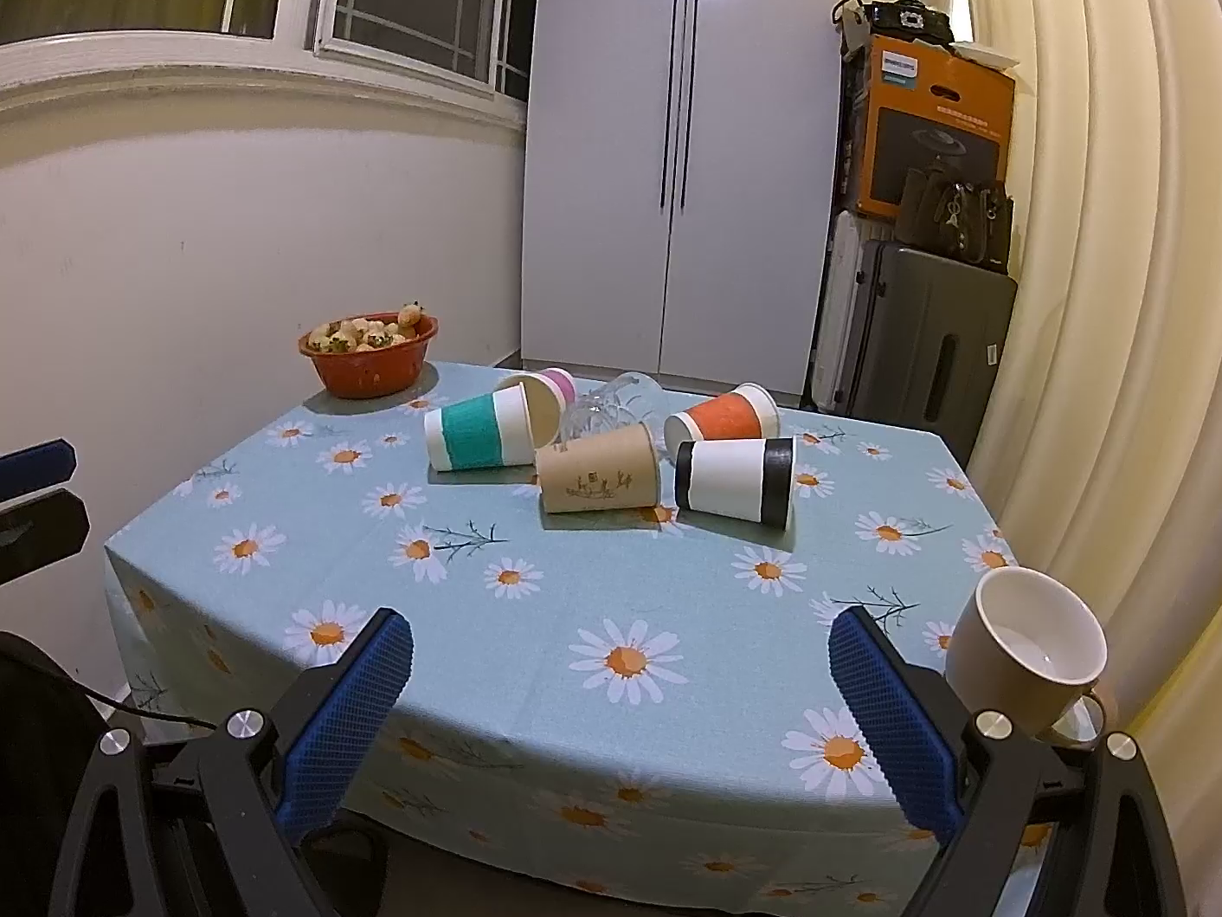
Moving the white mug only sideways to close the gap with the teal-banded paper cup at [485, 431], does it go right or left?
Left.
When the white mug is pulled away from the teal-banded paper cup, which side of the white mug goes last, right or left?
Left.
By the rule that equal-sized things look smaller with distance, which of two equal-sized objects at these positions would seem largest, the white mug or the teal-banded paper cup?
The white mug.
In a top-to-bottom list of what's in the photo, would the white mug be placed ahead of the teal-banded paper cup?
No.
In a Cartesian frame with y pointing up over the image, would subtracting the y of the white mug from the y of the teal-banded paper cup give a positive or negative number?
Positive.
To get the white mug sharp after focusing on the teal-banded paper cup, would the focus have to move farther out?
No.
